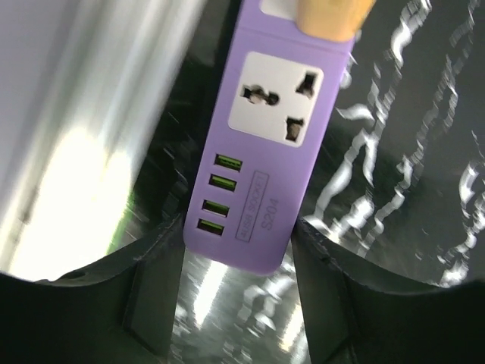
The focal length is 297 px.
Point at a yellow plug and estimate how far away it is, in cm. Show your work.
Pixel: (330, 15)
Edges: (295, 21), (363, 21)
Span in the image = 363 - 295 = 68 px
Physical span ≈ 2.6 cm
Distance from the camera = focal length * physical span / span in the image = 297 * 2.6 / 68 = 11.4 cm
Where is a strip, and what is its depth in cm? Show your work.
Pixel: (265, 152)
Edges: (215, 103), (321, 140)
Span in the image = sqrt((321 - 215)^2 + (140 - 103)^2) = 112 px
Physical span ≈ 4.9 cm
Distance from the camera = focal length * physical span / span in the image = 297 * 4.9 / 112 = 13.0 cm
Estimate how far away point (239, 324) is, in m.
0.190
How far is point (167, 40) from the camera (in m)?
0.147
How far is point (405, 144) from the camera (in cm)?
19.2
